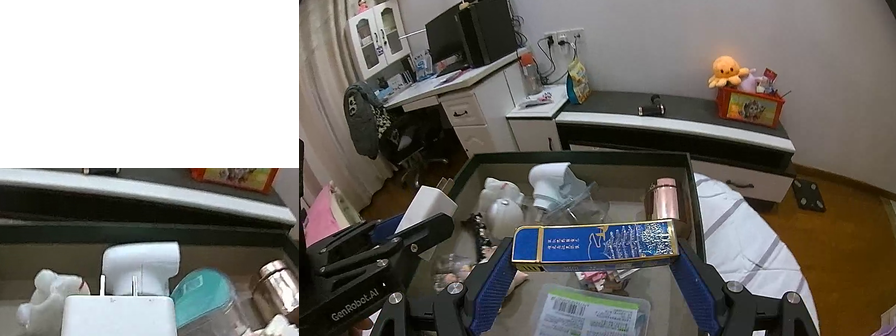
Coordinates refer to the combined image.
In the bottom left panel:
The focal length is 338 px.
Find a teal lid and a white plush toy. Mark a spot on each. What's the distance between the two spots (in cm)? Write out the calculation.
Teal lid: at (203, 295), depth ≈ 21.7 cm
White plush toy: at (44, 301), depth ≈ 19.5 cm
Offset across the image ≈ 10.0 cm
Depth offset = 21.7 − 19.5 = 2.2 cm
Straight-line distance = √(offset across the image² + depth offset²) = √(10.0² + 2.2²) = 10.2 cm
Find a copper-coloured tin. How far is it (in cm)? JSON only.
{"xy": [282, 287], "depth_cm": 25.4}
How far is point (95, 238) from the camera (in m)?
0.253
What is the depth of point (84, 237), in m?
0.251
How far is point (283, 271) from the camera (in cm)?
26.4
